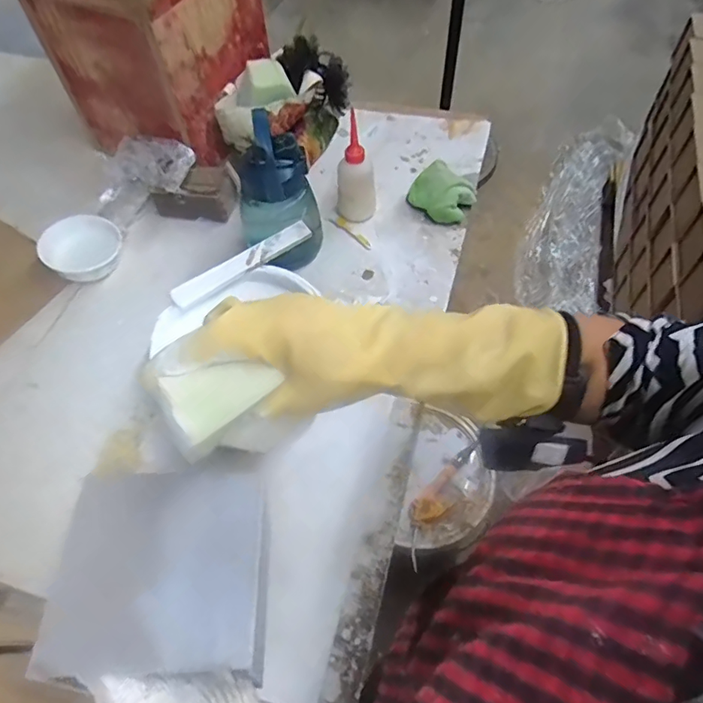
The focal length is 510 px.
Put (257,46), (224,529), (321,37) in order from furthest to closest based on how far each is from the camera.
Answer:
(321,37), (257,46), (224,529)

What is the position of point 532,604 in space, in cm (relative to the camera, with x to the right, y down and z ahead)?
(8.1, 11.3, 22.7)

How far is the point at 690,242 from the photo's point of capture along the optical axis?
937 mm

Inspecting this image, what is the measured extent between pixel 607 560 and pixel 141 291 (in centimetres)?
72.4

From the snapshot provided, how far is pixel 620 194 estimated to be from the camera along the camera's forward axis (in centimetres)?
145.8

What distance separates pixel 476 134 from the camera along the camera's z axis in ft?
3.057

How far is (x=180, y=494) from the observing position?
0.998 ft

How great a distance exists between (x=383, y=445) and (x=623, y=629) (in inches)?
17.78

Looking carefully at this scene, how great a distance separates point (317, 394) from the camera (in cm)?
30.8

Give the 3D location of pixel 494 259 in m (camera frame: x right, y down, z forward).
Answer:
(0.445, -0.286, 1.581)

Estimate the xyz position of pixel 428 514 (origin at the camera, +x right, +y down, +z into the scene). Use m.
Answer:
(0.147, 0.313, 0.973)

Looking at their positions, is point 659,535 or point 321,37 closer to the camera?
point 659,535

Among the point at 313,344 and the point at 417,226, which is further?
the point at 417,226

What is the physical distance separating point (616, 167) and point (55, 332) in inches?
64.89

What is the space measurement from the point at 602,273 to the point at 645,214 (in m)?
0.288

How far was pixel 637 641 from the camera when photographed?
187 mm

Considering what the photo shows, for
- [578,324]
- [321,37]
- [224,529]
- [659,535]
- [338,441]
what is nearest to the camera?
[659,535]

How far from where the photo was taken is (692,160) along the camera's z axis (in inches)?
39.36

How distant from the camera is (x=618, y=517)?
0.235 metres

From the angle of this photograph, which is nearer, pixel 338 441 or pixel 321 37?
pixel 338 441

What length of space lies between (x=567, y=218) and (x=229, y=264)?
4.345ft

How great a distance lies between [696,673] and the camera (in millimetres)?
171

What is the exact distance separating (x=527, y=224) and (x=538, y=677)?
1.625m
